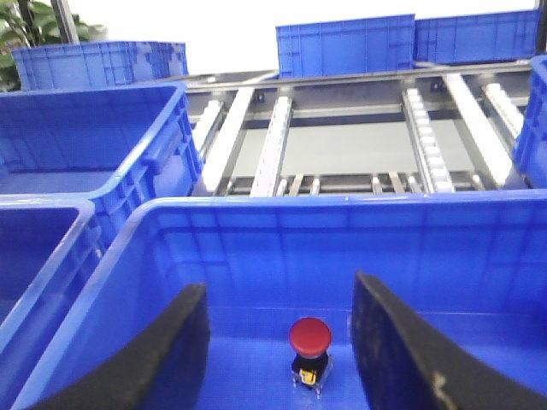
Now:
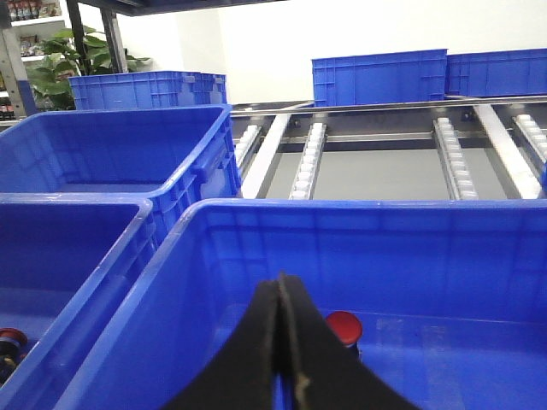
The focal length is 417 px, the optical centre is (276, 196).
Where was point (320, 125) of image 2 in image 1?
[285, 99]
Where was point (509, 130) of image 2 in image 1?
[479, 100]
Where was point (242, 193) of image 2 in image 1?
[203, 179]
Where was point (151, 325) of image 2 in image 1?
[95, 353]
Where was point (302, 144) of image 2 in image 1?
[267, 121]
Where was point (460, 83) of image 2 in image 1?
[428, 48]
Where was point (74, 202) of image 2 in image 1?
[5, 207]
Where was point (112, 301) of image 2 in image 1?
[50, 325]
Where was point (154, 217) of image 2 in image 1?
[98, 219]
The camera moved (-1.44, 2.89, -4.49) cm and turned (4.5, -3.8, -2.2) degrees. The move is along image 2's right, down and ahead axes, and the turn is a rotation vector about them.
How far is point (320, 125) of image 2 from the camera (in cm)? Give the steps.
Match in image 1: (285, 99)
Lens distortion: small
Without the rotation = (285, 99) rotated by (-4.5, 3.8, 2.2) degrees = (315, 134)
Disparity in y = 134 - 125 = 9 px, too small to triangulate
Depth ≈ 105.9 cm
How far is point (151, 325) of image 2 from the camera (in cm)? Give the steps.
Match in image 1: (95, 353)
Lens distortion: small
Without the rotation = (95, 353) rotated by (-4.5, 3.8, 2.2) degrees = (115, 380)
Disparity in y = 380 - 325 = 55 px
Pixels from centre = 380 - 196 = 184 px
Depth = (focal length * move down - pixels from centre * move ahead) / disparity = (417 * 2.89 - 184 * (-4.49)) / 55 = (1205.13 - (-826.16)) / 55 = 2031.29 / 55 = 36.9 cm
